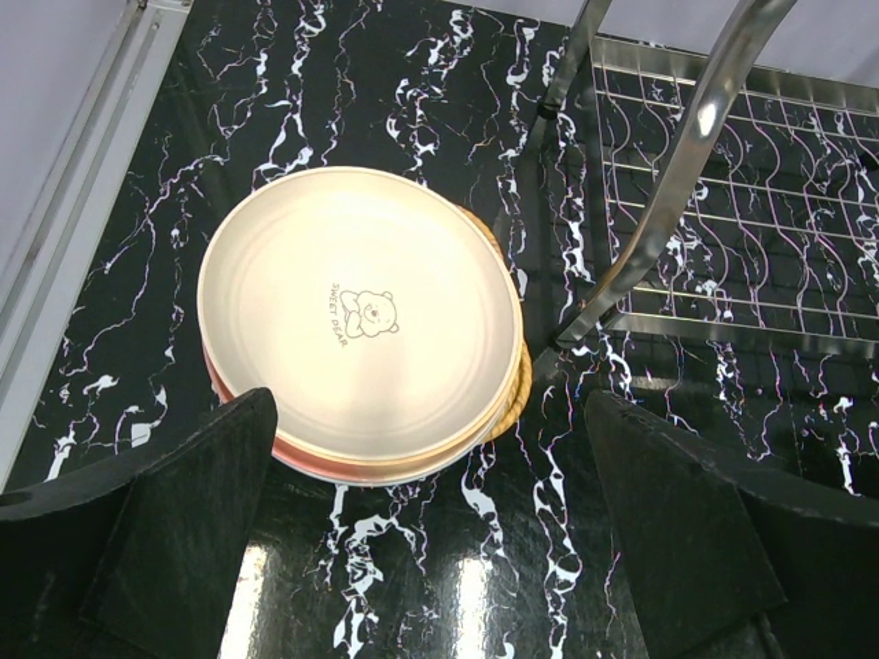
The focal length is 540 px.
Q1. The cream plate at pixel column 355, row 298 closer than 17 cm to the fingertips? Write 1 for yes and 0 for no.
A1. 0

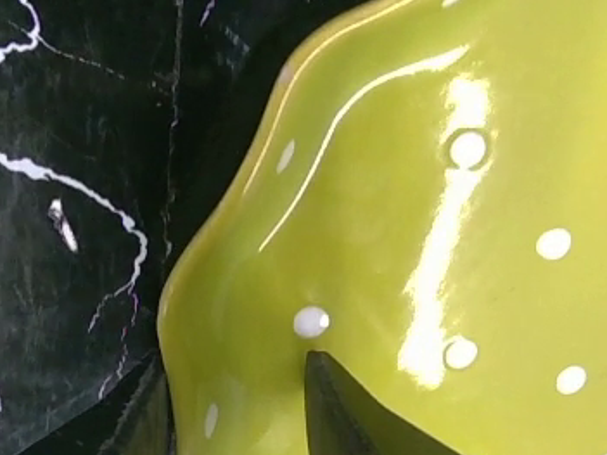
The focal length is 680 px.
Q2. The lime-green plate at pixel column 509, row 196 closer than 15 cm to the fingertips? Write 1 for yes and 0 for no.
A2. 1

